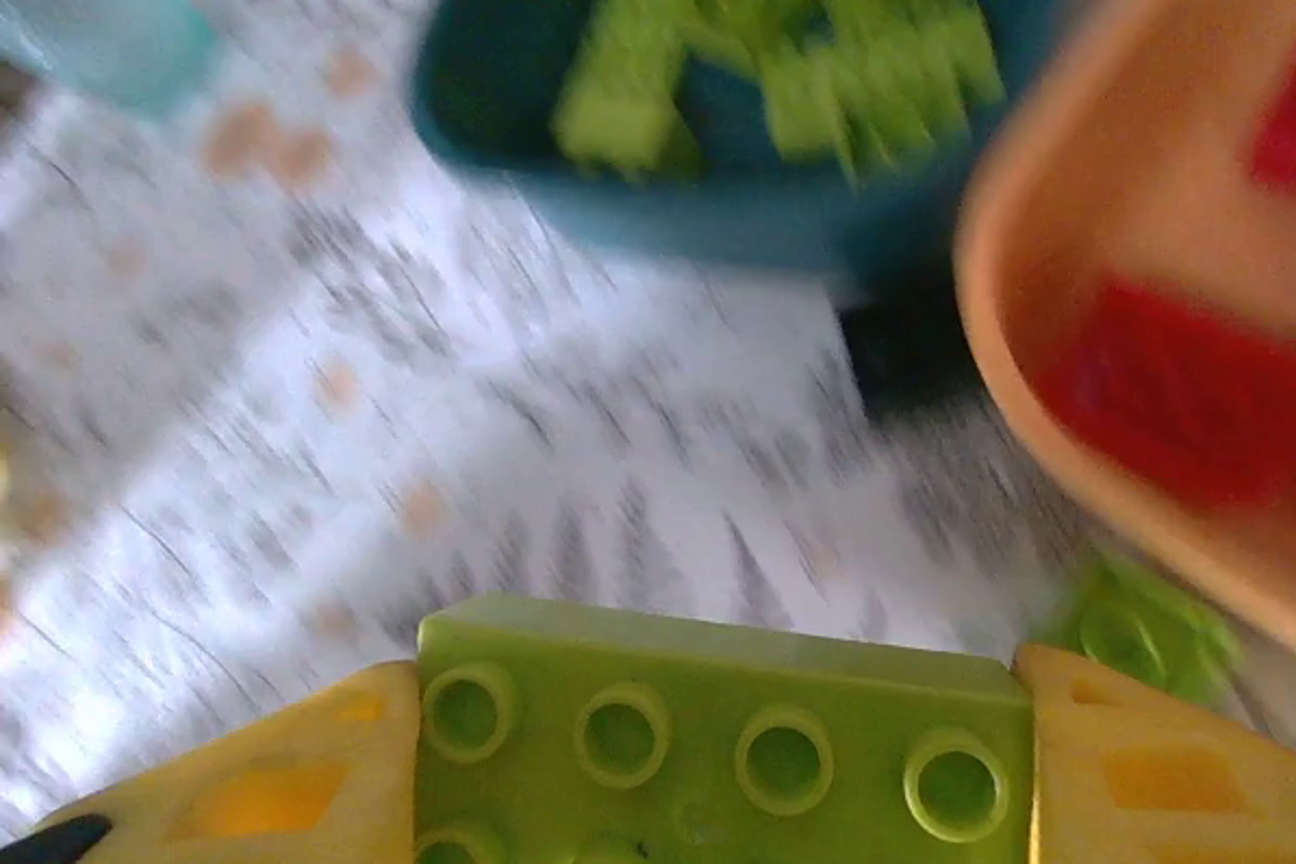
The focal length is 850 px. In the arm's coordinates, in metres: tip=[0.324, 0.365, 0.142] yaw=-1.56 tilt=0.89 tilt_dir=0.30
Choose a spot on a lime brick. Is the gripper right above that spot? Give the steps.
Lime brick: pixel (717, 741)
Going straight down, the gripper lands at: (711, 713)
Error right in the picture ≈ 0.006 m
Error up in the picture ≈ -0.003 m
Picture right, in the arm's axes = (cos(yaw), sin(yaw)) = (cos(-1.56), sin(-1.56)) = (0.011, -1.000)
Picture up, in the arm's axes = (-sin(yaw), cos(yaw)) = (1.000, 0.011)
Move = error right × picture right + error up × picture up = 0.006 × (0.011, -1.000) + (-0.003) × (1.000, 0.011) = (-0.003, -0.006) m
Goal = tip + move = (0.324, 0.365) + (-0.003, -0.006) = (0.321, 0.359) m
Distance to move = √((-0.003)² + (-0.006)²) = 0.007 m
Lined up (within 0.02 m)? 0.007 < 0.02, so yes
